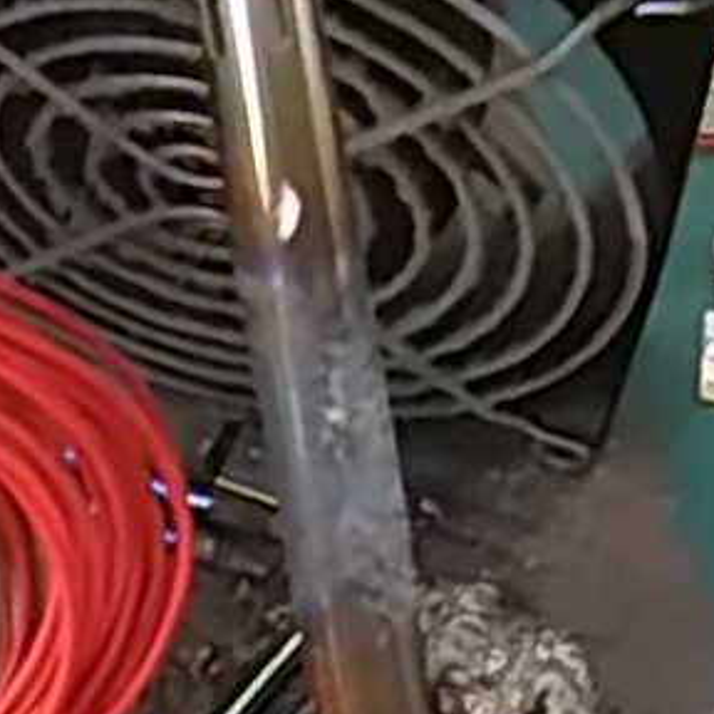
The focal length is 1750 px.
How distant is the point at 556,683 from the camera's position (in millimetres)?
230

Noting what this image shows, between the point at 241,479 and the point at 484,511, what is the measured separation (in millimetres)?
37

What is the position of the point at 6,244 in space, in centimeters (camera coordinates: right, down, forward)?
(-5.2, -1.7, 25.5)

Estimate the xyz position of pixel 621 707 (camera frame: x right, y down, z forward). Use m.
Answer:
(0.037, 0.050, 0.255)

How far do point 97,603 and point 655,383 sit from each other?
0.391 feet

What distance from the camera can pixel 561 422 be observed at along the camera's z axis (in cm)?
26.6

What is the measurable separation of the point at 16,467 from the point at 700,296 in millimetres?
141

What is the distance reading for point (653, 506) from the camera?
273 mm

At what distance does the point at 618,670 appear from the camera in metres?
0.257

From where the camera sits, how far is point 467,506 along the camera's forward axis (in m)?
0.271

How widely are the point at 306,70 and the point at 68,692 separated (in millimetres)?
78

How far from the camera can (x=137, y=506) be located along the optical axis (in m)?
0.199

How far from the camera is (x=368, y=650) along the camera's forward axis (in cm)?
16.6

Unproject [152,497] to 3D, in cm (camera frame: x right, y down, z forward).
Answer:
(-2.4, 1.6, 20.0)

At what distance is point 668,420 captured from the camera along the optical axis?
28.2 cm

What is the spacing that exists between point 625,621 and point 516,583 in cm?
1.7

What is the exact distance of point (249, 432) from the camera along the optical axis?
0.271 meters
